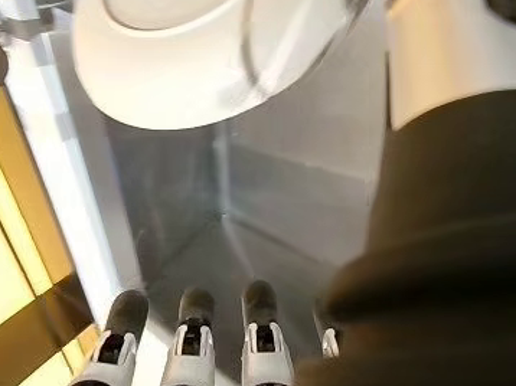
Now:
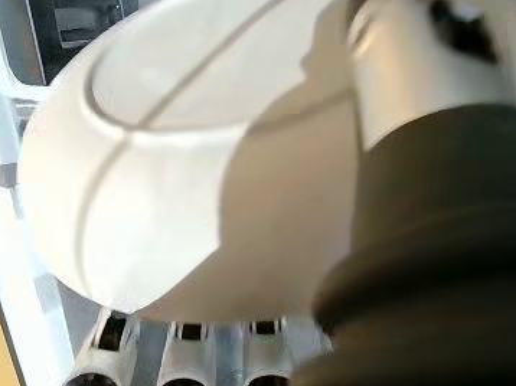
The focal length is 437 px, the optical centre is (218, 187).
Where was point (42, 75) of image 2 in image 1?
out of view
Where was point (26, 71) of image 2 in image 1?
out of view
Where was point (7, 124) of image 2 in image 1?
out of view
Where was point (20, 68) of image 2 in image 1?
out of view
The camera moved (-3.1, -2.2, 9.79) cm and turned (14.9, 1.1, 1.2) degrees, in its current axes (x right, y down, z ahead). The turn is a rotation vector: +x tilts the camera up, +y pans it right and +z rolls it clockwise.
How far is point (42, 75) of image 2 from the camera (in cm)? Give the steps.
In image 1: out of view, so can't triangulate
Estimated depth ≈ 25.7 cm
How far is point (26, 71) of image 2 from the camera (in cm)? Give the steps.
In image 1: out of view, so can't triangulate
Estimated depth ≈ 26.2 cm
